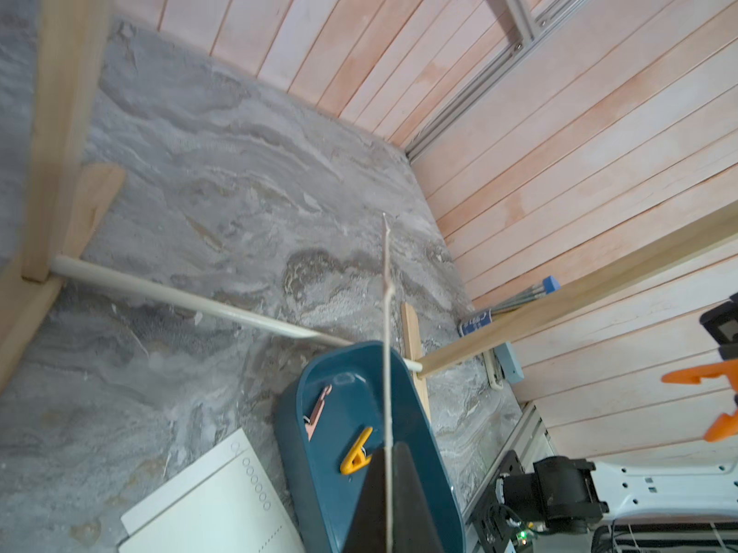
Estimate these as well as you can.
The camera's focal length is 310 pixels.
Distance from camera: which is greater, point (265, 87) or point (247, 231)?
Point (265, 87)
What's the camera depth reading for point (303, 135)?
56.7 centimeters
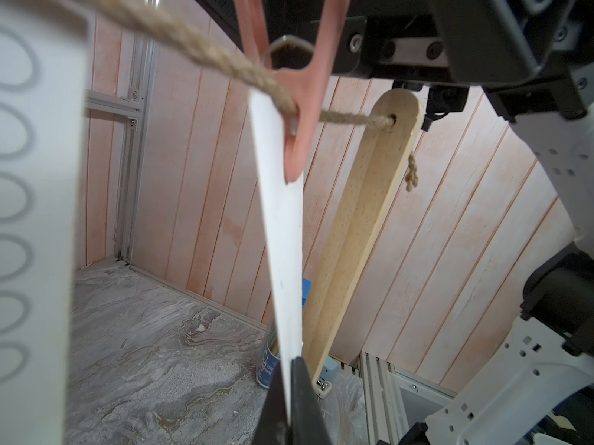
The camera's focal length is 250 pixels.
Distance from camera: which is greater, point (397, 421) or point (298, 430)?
Point (397, 421)
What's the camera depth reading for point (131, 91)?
57.3 centimeters
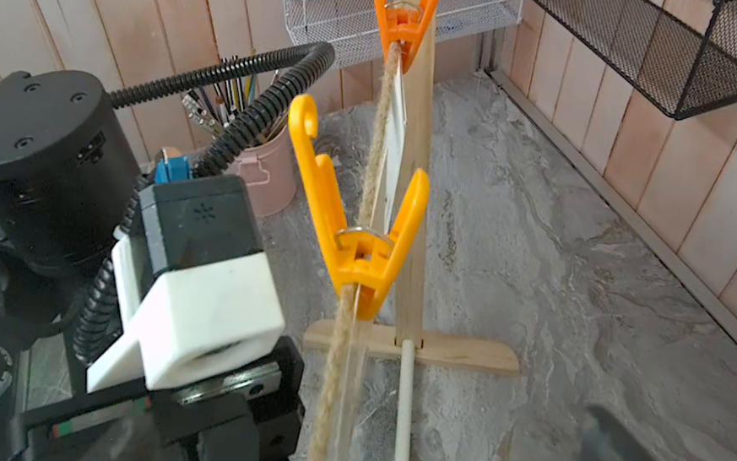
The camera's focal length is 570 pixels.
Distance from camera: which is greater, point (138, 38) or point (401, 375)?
Point (138, 38)
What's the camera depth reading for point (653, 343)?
63.1 centimeters
